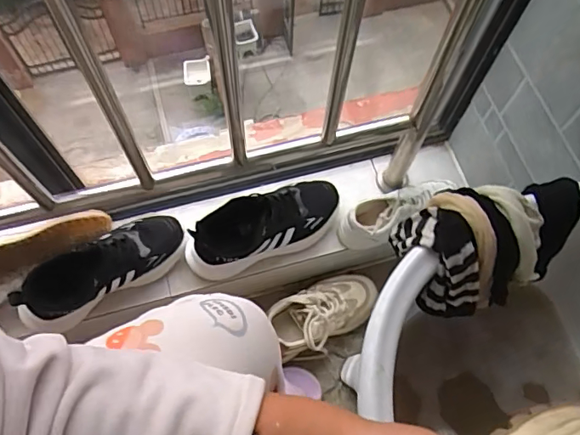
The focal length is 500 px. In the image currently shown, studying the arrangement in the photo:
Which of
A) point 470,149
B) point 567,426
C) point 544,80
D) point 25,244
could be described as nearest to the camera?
point 567,426

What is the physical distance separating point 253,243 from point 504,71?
0.466 meters

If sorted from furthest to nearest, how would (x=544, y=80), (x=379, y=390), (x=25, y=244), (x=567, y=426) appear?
1. (x=25, y=244)
2. (x=544, y=80)
3. (x=379, y=390)
4. (x=567, y=426)

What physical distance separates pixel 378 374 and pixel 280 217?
40.2 cm

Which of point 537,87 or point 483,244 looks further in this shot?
point 537,87

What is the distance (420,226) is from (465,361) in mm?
248

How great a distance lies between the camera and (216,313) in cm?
42.4

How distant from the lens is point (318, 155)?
3.085 feet

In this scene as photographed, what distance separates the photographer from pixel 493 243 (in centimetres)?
51.4

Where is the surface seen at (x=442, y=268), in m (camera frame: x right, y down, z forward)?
(0.158, 0.053, 0.519)

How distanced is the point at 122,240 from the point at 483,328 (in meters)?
0.575

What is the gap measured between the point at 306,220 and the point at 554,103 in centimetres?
41.1

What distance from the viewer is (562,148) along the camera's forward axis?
2.228 ft

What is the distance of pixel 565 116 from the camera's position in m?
0.646

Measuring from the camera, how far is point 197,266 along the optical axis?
2.849 feet

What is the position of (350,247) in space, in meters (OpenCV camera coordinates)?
(0.110, 0.054, 0.902)

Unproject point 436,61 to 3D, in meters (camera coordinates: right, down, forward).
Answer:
(0.187, -0.199, 0.638)

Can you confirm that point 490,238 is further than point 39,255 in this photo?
No

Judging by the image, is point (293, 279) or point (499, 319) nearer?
point (499, 319)

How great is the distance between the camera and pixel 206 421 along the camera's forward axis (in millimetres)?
328

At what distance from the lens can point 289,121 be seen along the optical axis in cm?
100.3

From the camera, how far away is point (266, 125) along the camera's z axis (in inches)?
39.49

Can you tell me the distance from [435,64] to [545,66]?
0.501 ft
